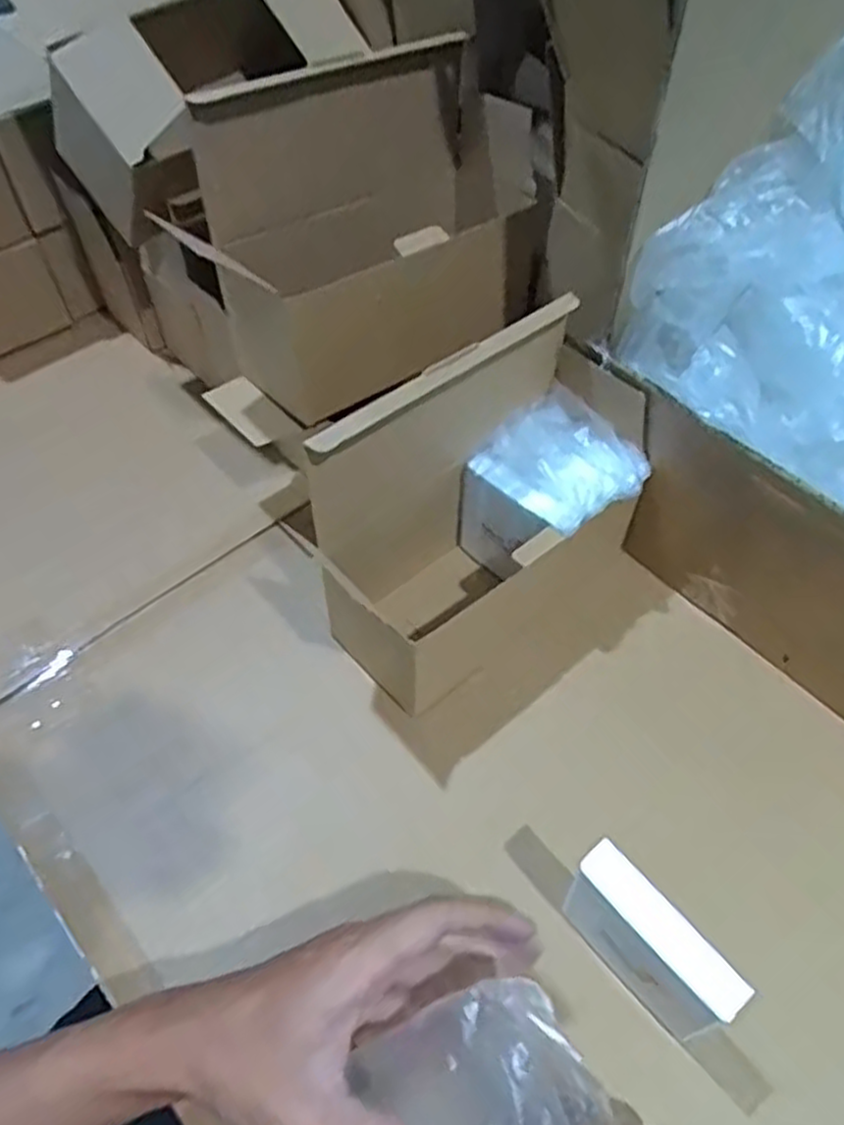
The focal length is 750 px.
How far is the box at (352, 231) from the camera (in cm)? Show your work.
Edges: (319, 66), (317, 425)
Physical size ≈ 25.4 cm
Apparent size = sqrt((319 - 317)^2 + (425 - 66)^2) = 359 px
Depth = focal length * physical size / apparent size = 750 * 25.4 / 359 = 53.1 cm
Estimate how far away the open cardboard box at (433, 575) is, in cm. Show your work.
Edges: (326, 608), (638, 389)
Physical size ≈ 25.1 cm
Apparent size = sqrt((638 - 326)^2 + (608 - 389)^2) = 381 px
Depth = focal length * physical size / apparent size = 750 * 25.1 / 381 = 49.4 cm
